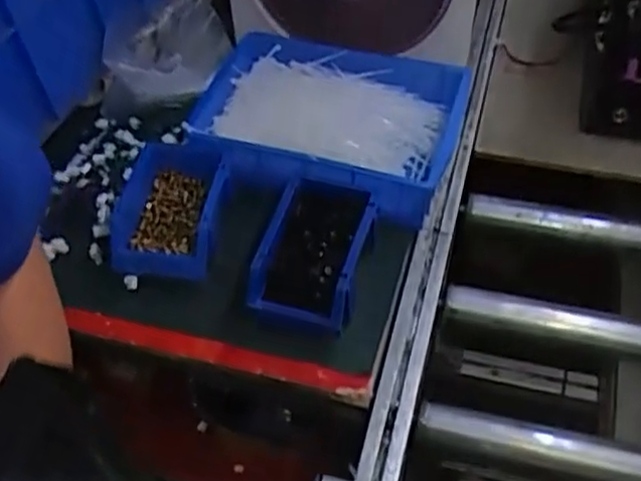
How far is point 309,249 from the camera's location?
29.42 inches

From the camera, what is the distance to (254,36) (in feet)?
3.01

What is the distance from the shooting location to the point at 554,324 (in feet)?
2.59

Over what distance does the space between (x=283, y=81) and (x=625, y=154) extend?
450 mm

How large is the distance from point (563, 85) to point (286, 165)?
18.58 inches

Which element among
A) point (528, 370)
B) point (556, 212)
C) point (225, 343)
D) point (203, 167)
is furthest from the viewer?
point (528, 370)

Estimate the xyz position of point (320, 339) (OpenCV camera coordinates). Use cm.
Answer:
(0.0, 9.7, 70.4)

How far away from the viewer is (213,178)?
31.44 inches

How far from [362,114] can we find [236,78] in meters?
0.15

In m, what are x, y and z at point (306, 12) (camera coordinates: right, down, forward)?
(-0.019, -0.308, 0.969)

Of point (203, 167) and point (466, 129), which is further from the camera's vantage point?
point (466, 129)

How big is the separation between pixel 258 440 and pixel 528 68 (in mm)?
663

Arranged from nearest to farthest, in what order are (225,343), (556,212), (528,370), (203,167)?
(225,343) < (203,167) < (556,212) < (528,370)

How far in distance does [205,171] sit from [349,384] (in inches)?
11.43

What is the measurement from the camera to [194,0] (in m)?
0.97

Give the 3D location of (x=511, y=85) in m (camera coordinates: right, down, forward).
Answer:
(0.278, -0.226, 1.043)

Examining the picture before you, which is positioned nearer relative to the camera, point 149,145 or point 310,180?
point 310,180

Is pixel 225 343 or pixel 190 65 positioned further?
pixel 190 65

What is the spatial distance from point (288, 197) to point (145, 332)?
8.18 inches

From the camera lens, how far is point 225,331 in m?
0.73

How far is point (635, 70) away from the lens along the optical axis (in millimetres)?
934

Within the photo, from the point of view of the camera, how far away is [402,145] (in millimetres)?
847

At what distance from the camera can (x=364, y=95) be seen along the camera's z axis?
87.8cm
